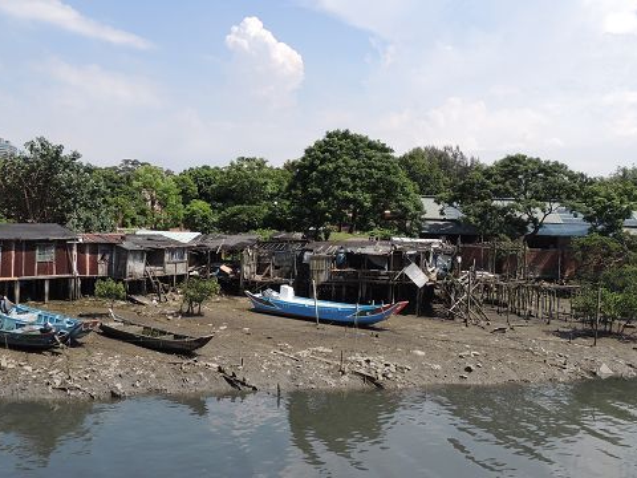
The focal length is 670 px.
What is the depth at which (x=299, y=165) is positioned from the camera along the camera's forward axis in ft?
175

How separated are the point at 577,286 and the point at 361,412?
22.4 m

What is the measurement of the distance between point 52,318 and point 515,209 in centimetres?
3399

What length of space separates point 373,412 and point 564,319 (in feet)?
66.1

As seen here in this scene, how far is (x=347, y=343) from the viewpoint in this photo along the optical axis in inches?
1200

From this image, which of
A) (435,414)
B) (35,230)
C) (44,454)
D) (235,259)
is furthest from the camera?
(235,259)

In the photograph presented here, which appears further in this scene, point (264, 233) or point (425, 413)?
point (264, 233)

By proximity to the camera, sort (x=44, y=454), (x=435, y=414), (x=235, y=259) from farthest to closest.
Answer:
1. (x=235, y=259)
2. (x=435, y=414)
3. (x=44, y=454)

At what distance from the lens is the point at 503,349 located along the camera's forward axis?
31.4 metres

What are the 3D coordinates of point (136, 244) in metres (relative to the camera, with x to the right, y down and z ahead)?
(-10.29, 0.34, 37.43)

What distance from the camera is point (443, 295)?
131 ft

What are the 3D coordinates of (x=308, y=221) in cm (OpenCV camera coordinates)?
(-80, -143, 5309)

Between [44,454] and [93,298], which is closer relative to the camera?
[44,454]

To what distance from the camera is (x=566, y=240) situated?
5202 centimetres

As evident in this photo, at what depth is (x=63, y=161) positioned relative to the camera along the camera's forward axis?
4349 cm

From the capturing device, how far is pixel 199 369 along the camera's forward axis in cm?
2551

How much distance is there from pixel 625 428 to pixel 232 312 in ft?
66.0

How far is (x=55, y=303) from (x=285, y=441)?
18712mm

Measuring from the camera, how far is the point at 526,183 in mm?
50886

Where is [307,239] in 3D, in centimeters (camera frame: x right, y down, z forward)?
(-78, 4, 4571)

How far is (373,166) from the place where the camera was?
52033 millimetres

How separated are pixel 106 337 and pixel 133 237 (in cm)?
1255

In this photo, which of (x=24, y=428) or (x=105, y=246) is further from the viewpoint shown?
(x=105, y=246)
